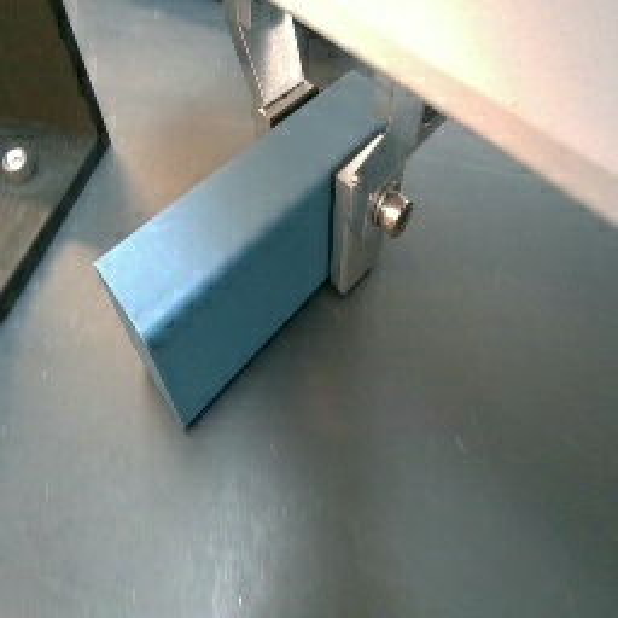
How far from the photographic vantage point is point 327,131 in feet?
0.38

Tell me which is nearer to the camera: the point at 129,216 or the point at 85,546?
the point at 85,546

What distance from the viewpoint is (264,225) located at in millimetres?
99

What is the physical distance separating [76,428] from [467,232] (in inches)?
6.12

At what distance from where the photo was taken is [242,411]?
0.399 feet

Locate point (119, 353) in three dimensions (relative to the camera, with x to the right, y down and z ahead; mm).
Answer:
(-63, 12, 130)

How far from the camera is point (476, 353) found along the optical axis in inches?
5.20

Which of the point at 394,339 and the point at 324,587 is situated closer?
the point at 324,587

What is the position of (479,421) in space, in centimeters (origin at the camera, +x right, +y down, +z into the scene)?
(5.7, 2.7, 12.1)

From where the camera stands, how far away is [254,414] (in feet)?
0.40

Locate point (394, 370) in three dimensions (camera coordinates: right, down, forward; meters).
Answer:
(0.032, 0.016, 0.129)

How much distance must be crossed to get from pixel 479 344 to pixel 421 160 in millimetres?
77

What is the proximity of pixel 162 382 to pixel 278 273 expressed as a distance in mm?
39

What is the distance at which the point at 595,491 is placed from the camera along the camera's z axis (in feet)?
0.37

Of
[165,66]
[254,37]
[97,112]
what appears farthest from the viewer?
[165,66]

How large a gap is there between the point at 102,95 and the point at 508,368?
8.47 inches

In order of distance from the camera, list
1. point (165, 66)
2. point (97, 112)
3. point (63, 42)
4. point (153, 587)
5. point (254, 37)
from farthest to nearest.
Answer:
point (165, 66) → point (97, 112) → point (63, 42) → point (254, 37) → point (153, 587)

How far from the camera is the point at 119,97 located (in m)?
0.20

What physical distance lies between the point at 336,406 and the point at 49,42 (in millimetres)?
153

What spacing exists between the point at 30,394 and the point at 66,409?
14mm

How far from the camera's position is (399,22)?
0.06m

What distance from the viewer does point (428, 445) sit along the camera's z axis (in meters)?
0.12
